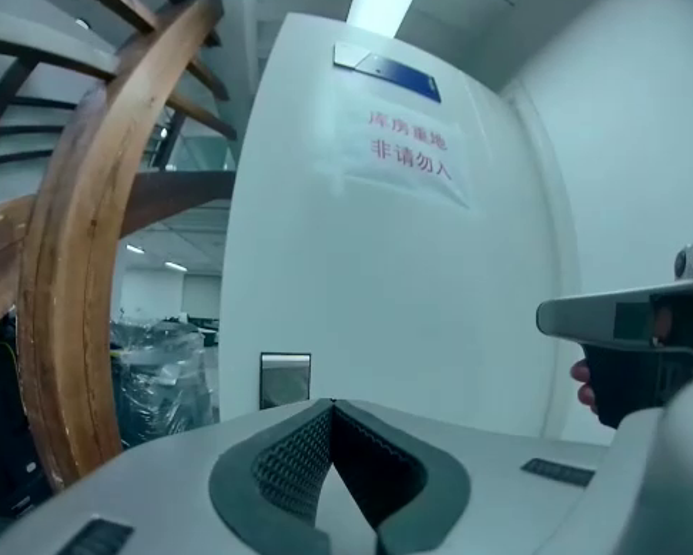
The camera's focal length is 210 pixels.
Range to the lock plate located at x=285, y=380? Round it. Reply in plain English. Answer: Estimated at 0.25 m.
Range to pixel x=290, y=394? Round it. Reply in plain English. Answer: Estimated at 0.25 m.
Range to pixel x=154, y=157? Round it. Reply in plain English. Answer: Estimated at 1.74 m.
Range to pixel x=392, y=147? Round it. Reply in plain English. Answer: Estimated at 0.36 m.
